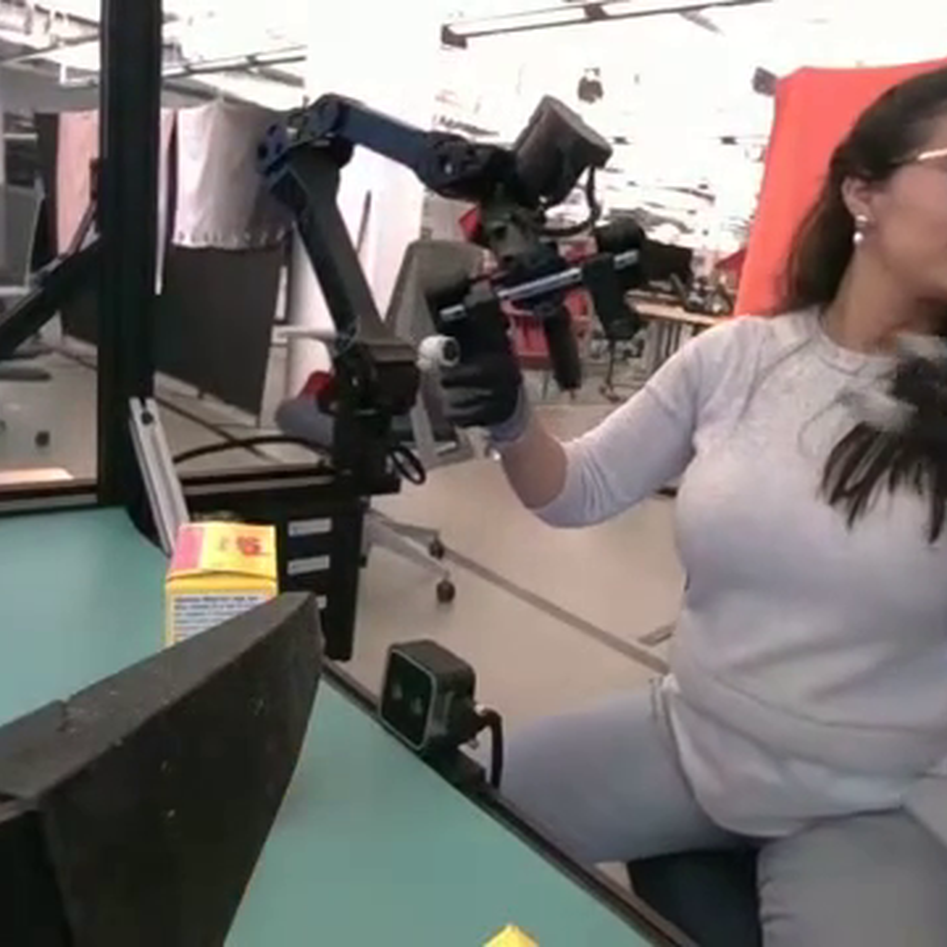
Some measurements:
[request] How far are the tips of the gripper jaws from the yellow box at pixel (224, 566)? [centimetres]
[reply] 28.7 cm
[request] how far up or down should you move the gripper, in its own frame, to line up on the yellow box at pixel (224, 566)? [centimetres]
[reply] down by 9.8 cm
